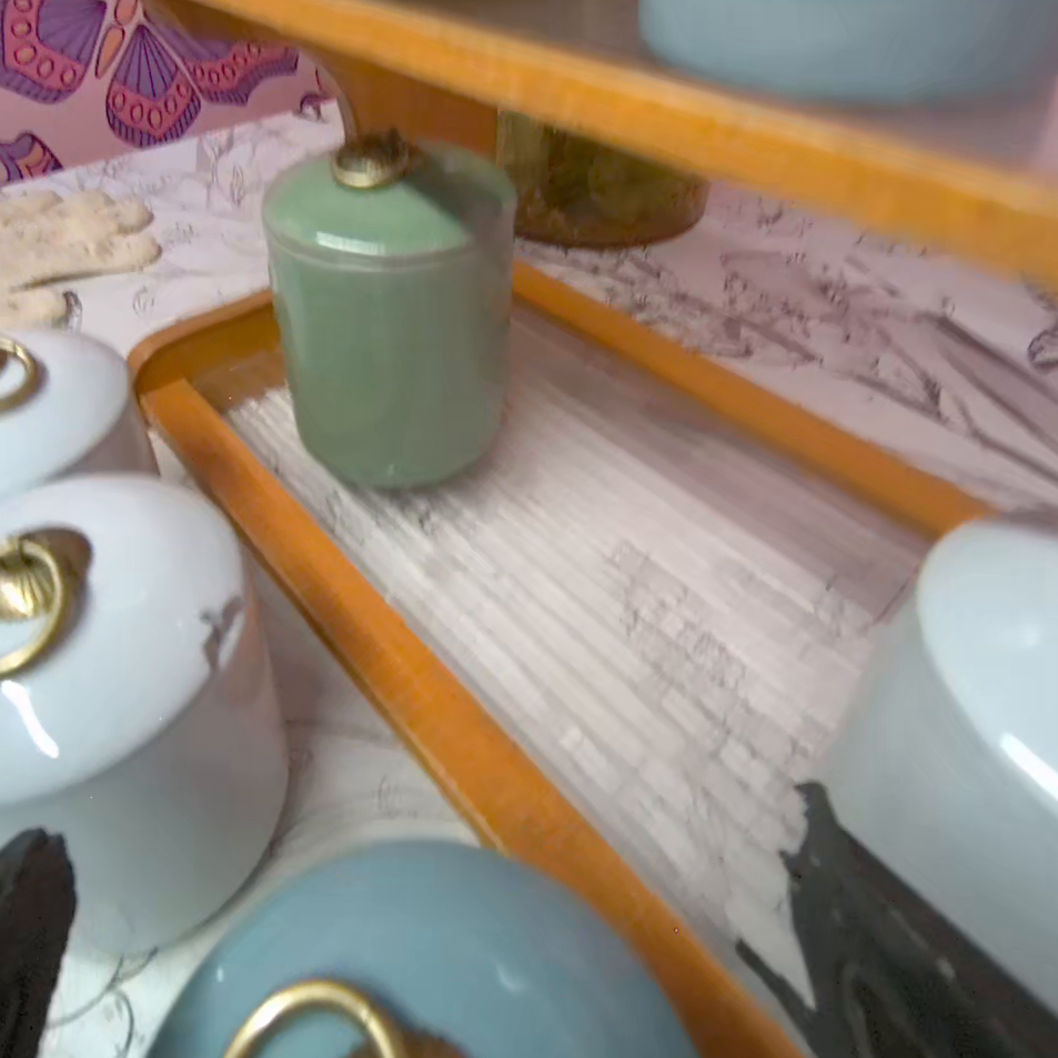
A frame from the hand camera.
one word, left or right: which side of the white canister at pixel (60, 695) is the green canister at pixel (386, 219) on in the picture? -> Right
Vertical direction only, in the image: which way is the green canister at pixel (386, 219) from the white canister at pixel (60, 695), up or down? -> Up
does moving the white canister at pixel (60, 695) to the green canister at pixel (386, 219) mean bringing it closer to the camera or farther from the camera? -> Farther
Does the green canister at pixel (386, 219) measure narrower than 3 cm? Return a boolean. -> False
